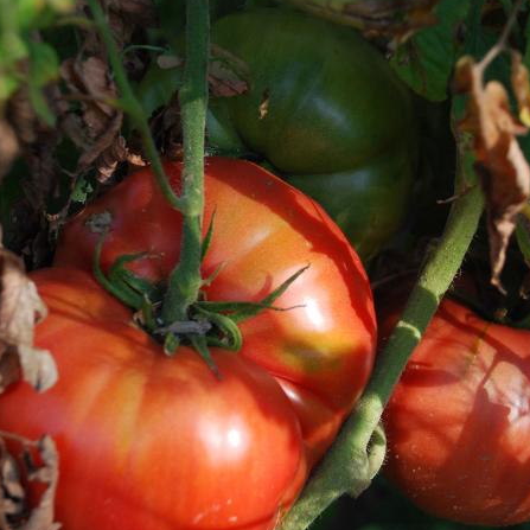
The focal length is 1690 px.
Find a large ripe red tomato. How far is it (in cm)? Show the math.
Pixel: (250, 272)
Opposite edges: (125, 179), (369, 366)
Apparent size = √((369 - 125)² + (366 - 179)²) = 307 px
Physical size ≈ 8.9 cm
Depth = focal length · physical size / apparent size = 1690 · 8.9 / 307 = 49.0 cm
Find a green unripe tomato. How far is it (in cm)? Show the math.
Pixel: (324, 116)
Opposite edges: (243, 12), (400, 223)
Apparent size = √((400 - 243)² + (223 - 12)²) = 263 px
Physical size ≈ 8.4 cm
Depth = focal length · physical size / apparent size = 1690 · 8.4 / 263 = 54.0 cm
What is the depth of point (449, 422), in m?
0.540
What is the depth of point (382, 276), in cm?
59.7
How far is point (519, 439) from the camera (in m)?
0.540
